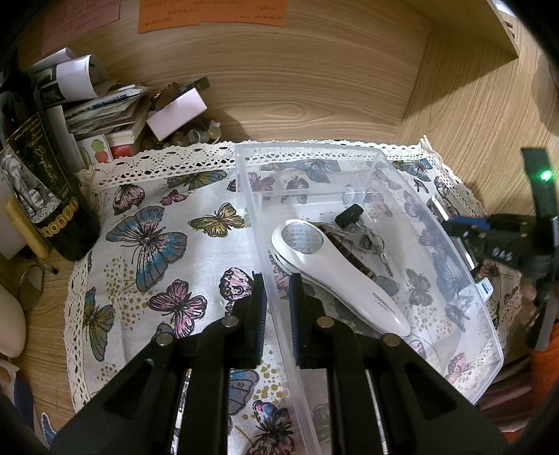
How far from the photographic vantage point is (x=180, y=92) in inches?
8.01

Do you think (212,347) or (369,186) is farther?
(369,186)

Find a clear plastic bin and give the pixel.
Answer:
[454, 280]

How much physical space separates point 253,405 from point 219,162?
25.3 centimetres

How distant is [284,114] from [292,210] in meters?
0.200

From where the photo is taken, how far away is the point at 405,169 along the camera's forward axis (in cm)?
35.4

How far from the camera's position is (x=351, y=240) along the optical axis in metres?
0.223

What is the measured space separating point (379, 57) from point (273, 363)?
0.485 meters

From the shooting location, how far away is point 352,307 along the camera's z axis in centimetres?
15.1

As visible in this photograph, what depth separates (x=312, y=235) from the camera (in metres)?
0.173

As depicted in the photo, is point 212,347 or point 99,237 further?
point 99,237

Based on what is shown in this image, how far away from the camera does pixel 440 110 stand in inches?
11.65

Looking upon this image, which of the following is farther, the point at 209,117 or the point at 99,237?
the point at 209,117

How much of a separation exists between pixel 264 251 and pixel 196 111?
20.3cm

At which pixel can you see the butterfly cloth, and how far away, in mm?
(157,245), 183 mm

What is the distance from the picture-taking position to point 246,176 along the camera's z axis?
0.511 ft

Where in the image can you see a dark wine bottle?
(38,182)

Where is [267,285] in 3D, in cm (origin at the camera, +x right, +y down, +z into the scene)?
(-0.6, 3.1, 11.0)

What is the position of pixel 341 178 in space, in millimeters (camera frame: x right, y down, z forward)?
(71, -54, 233)

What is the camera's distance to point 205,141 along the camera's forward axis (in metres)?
0.244
